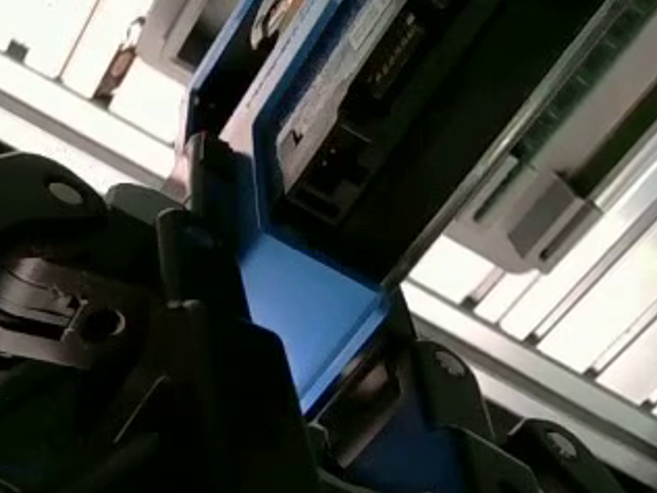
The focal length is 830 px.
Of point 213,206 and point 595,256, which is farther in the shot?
point 595,256

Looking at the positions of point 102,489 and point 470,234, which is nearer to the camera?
point 102,489

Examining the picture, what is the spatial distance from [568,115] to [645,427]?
207 millimetres

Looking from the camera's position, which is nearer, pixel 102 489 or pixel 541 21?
pixel 102 489

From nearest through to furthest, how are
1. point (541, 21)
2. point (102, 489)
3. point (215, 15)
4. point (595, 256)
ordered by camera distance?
point (102, 489)
point (541, 21)
point (215, 15)
point (595, 256)

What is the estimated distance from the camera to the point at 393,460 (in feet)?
0.379

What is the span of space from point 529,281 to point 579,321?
36mm

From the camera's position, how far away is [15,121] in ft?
1.126

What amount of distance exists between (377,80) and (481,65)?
15 mm

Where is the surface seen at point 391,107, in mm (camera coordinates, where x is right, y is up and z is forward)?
(9, 21, 129)

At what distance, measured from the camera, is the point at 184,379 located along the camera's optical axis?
86mm

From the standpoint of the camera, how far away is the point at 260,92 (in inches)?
6.54

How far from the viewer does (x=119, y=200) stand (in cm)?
12.1

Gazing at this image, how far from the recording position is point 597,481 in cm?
12.1

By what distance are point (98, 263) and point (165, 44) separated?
0.679 feet

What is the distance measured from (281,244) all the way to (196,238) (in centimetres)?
1.5

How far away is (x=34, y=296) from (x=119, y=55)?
0.259 metres

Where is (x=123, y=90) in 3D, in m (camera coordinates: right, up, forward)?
(-0.087, 0.066, 0.344)

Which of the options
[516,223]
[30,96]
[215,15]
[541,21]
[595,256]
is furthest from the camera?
[595,256]

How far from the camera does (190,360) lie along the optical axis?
0.285ft

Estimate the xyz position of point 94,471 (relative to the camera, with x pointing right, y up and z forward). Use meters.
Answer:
(-0.023, -0.022, 0.076)

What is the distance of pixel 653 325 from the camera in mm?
429

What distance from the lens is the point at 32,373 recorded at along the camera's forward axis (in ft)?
0.340
